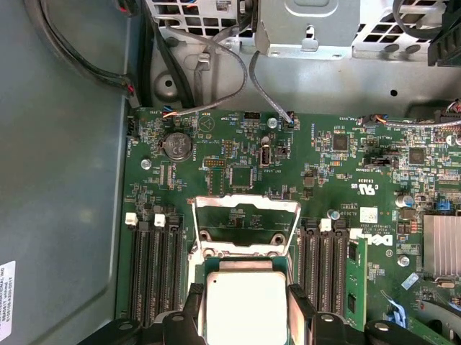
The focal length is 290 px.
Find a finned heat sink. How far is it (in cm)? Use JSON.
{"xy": [443, 244], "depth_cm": 19.8}
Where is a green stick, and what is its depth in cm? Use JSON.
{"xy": [355, 281], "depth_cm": 18.8}
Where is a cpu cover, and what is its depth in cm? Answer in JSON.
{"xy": [245, 203], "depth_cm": 21.2}
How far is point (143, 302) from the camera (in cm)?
20.8
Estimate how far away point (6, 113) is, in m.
0.11
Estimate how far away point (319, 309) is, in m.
0.20
